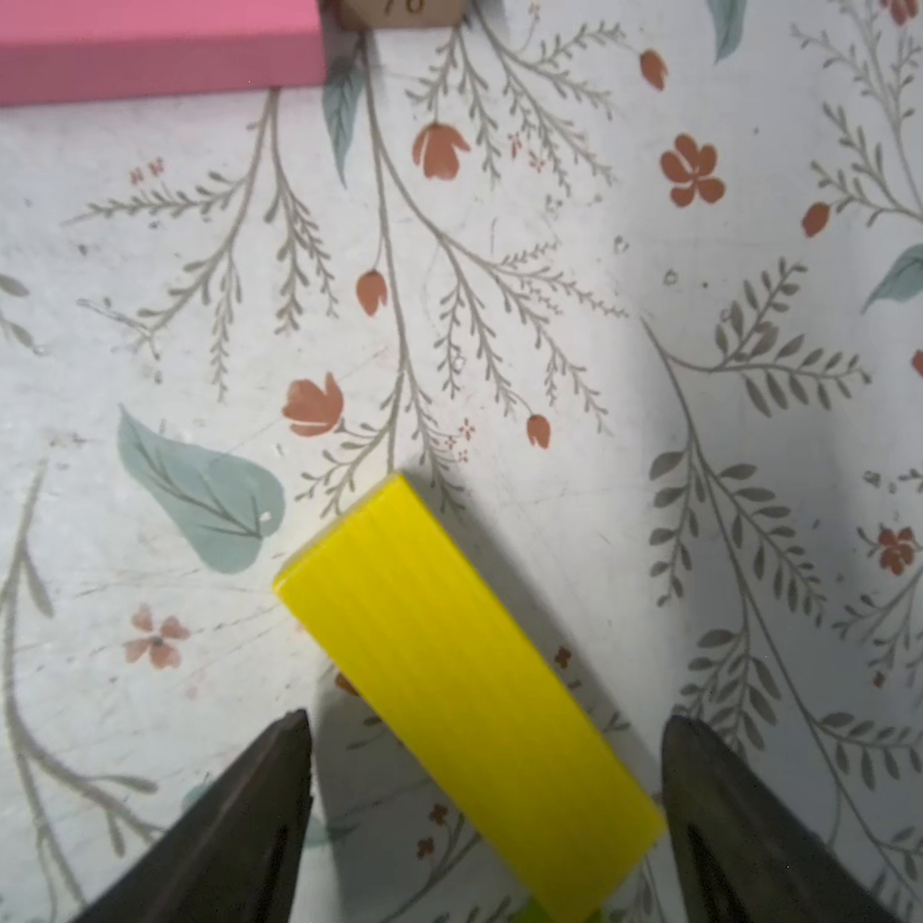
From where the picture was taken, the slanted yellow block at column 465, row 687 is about 10 centimeters away.
